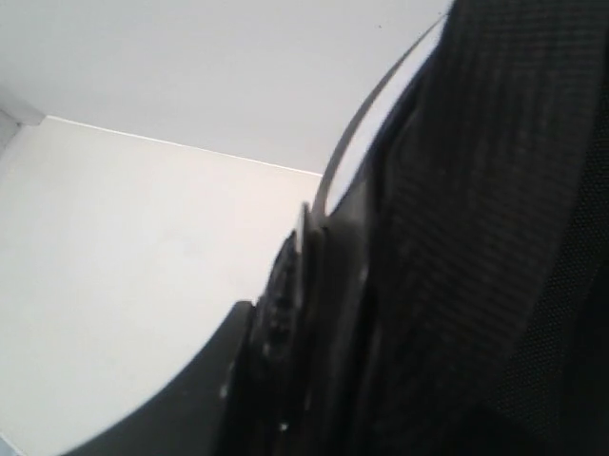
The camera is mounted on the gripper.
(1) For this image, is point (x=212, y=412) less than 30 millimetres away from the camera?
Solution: No
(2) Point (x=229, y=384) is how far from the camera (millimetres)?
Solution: Roughly 78 millimetres.
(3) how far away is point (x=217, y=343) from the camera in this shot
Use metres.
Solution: Depth: 0.093 metres.
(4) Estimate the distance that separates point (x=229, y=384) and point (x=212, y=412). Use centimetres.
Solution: Somewhere around 0.9 centimetres.
